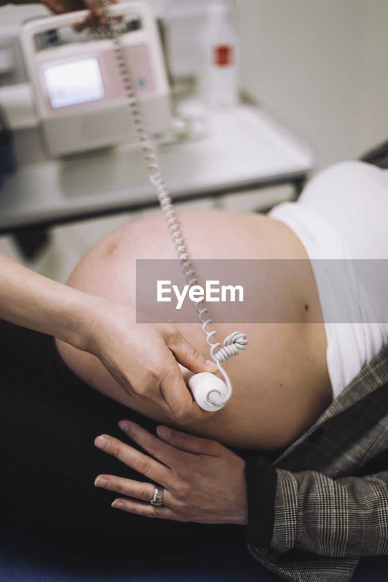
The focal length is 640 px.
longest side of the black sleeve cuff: 95 millimeters
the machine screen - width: 89 millimeters
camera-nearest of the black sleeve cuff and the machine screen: the black sleeve cuff
